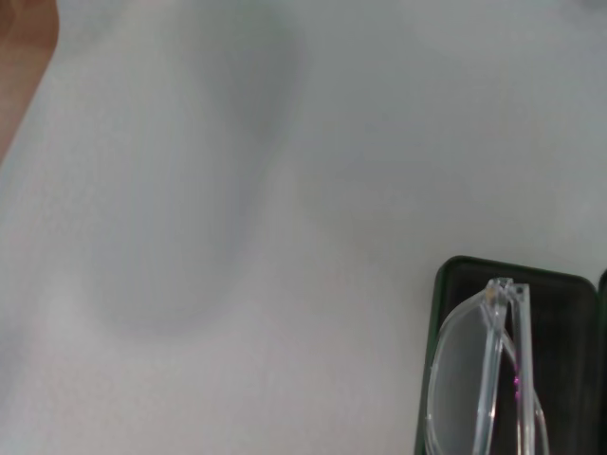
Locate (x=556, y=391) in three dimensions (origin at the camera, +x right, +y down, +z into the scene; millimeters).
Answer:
(99, 66, 234)

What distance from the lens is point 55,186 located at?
0.888 feet

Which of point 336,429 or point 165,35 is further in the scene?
point 165,35

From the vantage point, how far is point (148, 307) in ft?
0.842

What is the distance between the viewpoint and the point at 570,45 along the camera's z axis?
29.6 centimetres

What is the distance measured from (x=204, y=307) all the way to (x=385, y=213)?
0.094 metres

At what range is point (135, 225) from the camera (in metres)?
0.267

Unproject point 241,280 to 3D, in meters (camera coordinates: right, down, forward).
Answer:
(-0.031, 0.023, 0.262)

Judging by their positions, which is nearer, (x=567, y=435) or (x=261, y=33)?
(x=567, y=435)

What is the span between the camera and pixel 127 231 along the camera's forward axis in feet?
0.872

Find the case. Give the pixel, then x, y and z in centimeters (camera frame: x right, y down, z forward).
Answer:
[559,296], at (10.5, 2.8, 24.3)

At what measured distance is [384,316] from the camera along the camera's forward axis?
258mm

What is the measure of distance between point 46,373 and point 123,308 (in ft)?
0.134

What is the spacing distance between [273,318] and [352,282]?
3.9 cm

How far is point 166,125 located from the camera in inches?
11.10

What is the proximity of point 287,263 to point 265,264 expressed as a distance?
1.1cm

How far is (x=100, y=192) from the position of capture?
27.0 centimetres

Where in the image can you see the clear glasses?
(485, 380)
